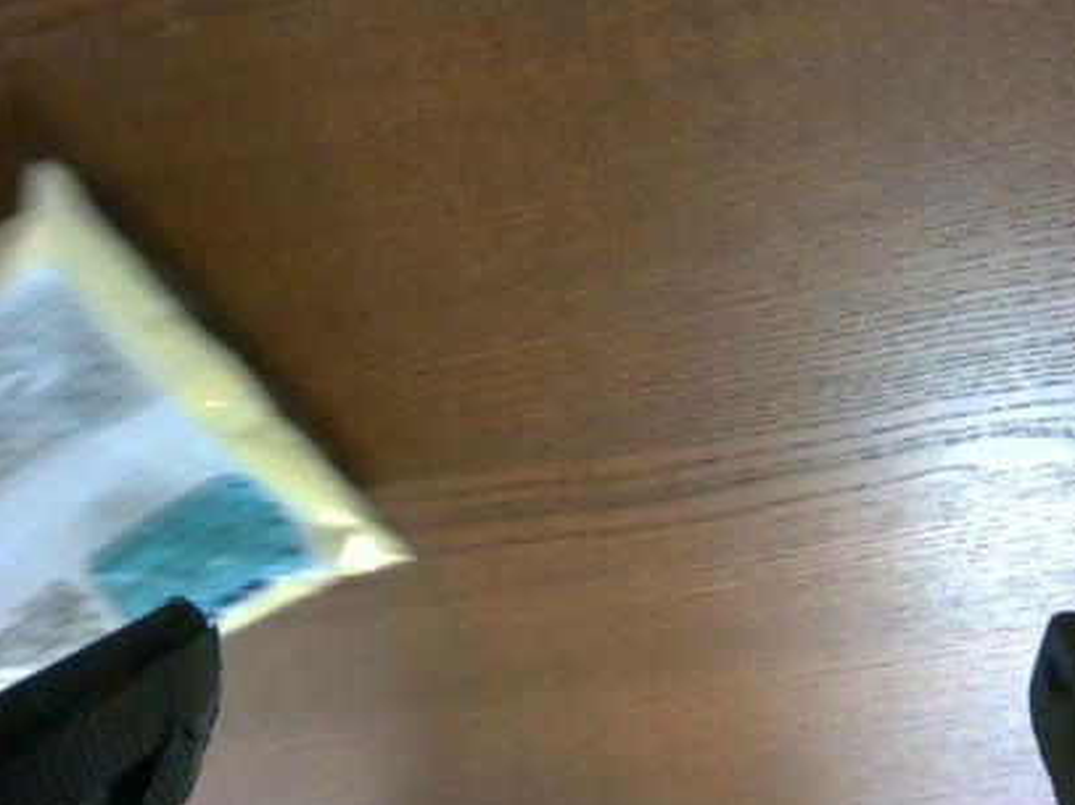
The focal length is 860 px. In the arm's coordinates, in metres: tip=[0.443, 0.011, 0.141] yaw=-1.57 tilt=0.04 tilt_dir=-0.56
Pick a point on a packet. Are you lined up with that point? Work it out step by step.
Packet: pixel (56, 473)
Where the gripper would land: (612, 260)
Offset right in the image ≈ -0.147 m
Offset up in the image ≈ -0.051 m
Image right, in the arm's axes = (cos(yaw), sin(yaw)) = (cos(-1.57), sin(-1.57)) = (0.001, -1.000)
Image up, in the arm's axes = (-sin(yaw), cos(yaw)) = (1.000, 0.001)
Move = offset right × image right + offset up × image up = -0.147 × (0.001, -1.000) + (-0.051) × (1.000, 0.001) = (-0.051, 0.147) m
Target = tip + move = (0.443, 0.011) + (-0.051, 0.147) = (0.392, 0.158) m
Length of the move = √((-0.051)² + 0.147²) = 0.156 m
Lined up (within 0.02 m)? 0.156 ≥ 0.02, so no
